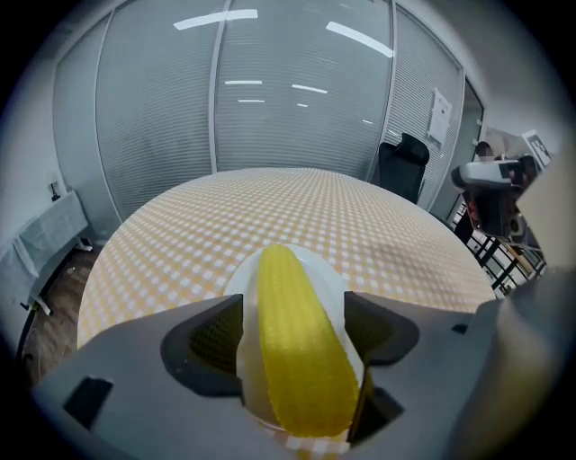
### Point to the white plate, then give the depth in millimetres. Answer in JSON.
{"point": [330, 278], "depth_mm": 150}

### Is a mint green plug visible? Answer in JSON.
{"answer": false}

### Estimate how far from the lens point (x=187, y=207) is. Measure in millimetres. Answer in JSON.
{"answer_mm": 275}

